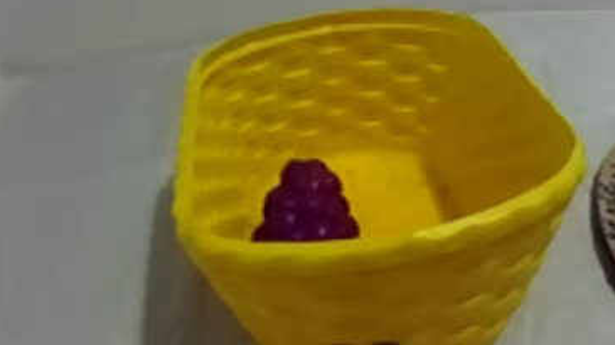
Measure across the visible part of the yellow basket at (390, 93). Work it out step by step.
True span ≈ 17.5 cm
Edges: (176, 192), (572, 192)
Span in pixels = 572 - 176 = 396 px
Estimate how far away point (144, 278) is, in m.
0.404
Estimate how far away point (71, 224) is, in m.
0.453
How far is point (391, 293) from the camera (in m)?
0.267
